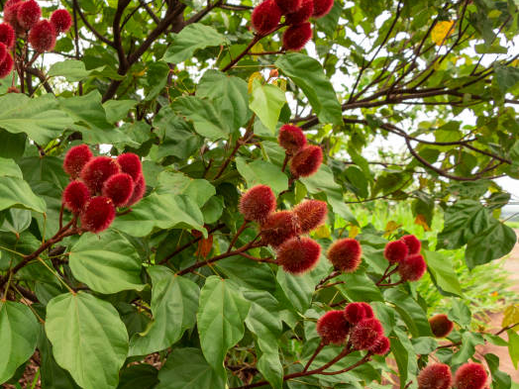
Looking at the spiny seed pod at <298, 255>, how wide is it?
1.5 in.

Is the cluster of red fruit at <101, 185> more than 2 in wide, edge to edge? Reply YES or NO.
YES.

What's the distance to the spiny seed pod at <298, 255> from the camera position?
28.2 in.

